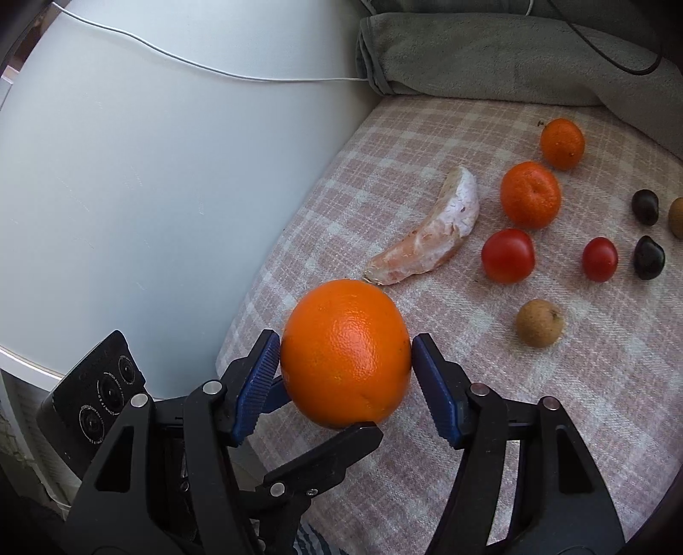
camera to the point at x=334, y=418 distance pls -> 96 millimetres
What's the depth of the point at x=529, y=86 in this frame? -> 136 millimetres
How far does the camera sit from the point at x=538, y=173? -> 111 millimetres
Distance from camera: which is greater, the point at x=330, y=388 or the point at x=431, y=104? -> the point at x=431, y=104
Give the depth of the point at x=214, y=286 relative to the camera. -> 283 millimetres
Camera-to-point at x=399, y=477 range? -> 123 millimetres
